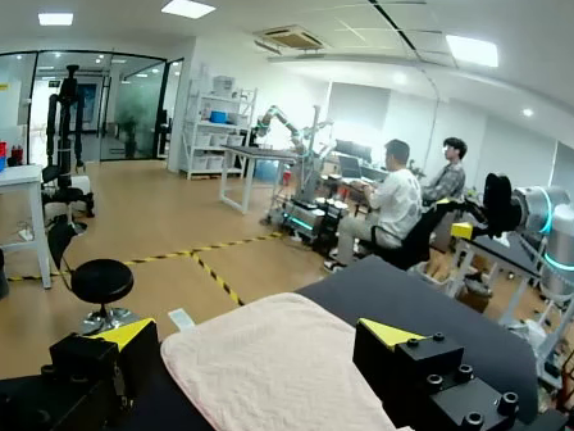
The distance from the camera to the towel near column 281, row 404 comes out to 1 ft.
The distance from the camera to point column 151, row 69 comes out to 12 ft.
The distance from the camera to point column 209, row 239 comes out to 7 ft.
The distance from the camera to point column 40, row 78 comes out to 8 ft.
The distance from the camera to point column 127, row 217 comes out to 7 ft.
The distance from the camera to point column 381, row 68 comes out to 10 ft.
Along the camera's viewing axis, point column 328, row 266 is 7 ft out.
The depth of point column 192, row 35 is 10 ft.
